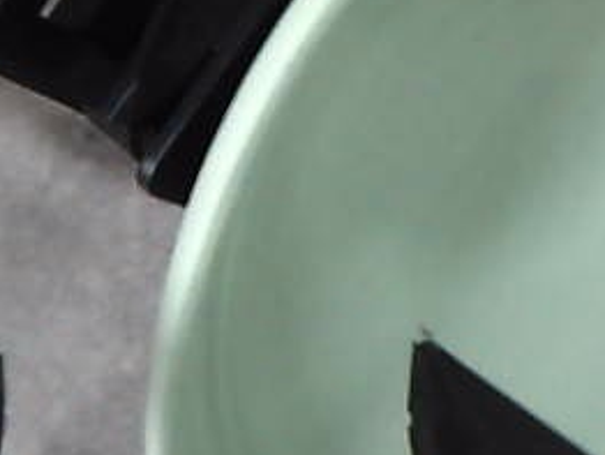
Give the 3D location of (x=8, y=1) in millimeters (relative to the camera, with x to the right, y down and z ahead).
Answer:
(-73, -56, 250)

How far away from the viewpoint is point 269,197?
0.143m

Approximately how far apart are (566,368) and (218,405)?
0.286 feet

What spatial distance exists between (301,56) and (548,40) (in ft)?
0.225

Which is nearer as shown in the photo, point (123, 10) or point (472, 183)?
point (472, 183)

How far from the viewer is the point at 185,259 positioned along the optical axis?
4.87 inches

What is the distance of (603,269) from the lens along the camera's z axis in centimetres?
20.7

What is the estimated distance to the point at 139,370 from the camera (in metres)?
0.311

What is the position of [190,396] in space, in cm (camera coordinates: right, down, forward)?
(-1.5, 2.2, 13.7)

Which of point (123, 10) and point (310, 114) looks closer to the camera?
point (310, 114)

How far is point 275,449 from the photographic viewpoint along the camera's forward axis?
167 mm

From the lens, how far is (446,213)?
182 millimetres

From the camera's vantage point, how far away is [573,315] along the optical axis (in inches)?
8.17

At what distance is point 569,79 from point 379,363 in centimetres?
5.9

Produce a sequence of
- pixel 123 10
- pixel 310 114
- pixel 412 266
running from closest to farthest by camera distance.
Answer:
pixel 310 114 → pixel 412 266 → pixel 123 10

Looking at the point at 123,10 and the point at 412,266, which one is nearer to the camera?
the point at 412,266

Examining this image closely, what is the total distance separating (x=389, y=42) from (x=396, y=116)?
0.050ft

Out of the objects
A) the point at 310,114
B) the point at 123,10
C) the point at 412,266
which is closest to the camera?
the point at 310,114

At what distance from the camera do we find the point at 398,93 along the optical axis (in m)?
0.158

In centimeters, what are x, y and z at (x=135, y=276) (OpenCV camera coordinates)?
(-5.1, 1.5, 31.5)

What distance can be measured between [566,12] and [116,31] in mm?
152

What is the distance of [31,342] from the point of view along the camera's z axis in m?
0.324
